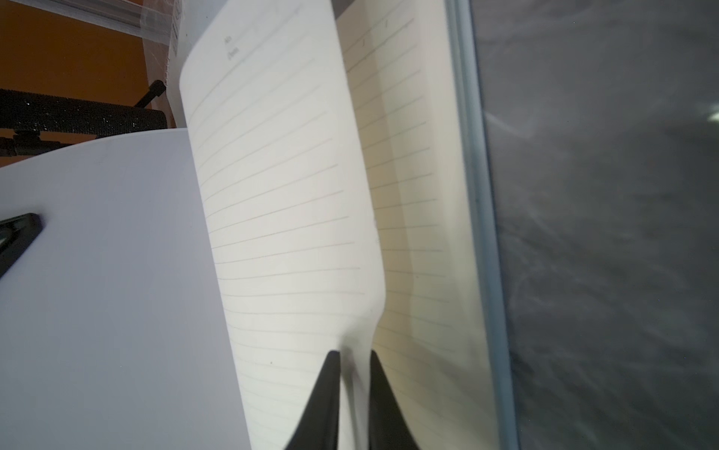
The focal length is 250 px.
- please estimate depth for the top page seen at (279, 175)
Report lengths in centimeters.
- about 10.6 centimeters
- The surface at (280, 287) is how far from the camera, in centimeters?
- about 12.1 centimeters
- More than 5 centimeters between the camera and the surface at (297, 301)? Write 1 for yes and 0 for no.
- 1
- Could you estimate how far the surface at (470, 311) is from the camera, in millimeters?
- about 92 millimeters
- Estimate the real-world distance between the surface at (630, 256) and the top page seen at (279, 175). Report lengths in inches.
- about 4.4 inches
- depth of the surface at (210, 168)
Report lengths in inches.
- about 5.9 inches
